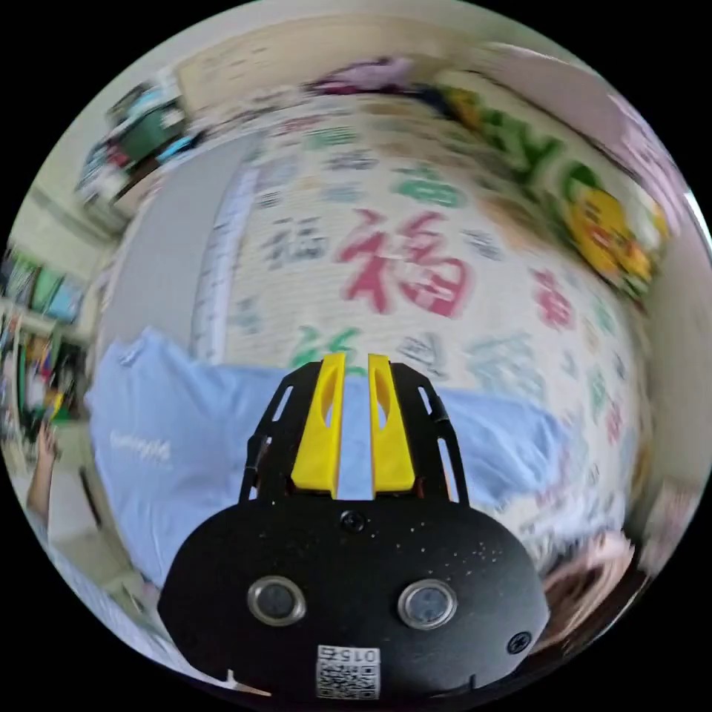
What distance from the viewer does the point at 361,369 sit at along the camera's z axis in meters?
0.356

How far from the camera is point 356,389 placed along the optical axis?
35.2 centimetres

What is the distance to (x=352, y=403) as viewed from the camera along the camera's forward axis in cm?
34.5
